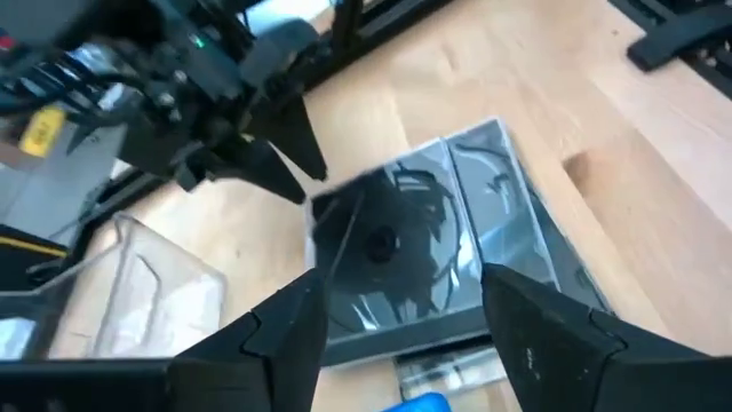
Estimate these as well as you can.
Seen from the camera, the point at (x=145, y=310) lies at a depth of 278 millimeters.
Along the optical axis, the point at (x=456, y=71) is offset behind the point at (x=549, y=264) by 133 millimeters.
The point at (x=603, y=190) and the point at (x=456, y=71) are 172 millimeters apart.
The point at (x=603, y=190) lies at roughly 214 millimeters from the camera.
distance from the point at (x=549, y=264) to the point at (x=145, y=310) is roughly 282 millimeters
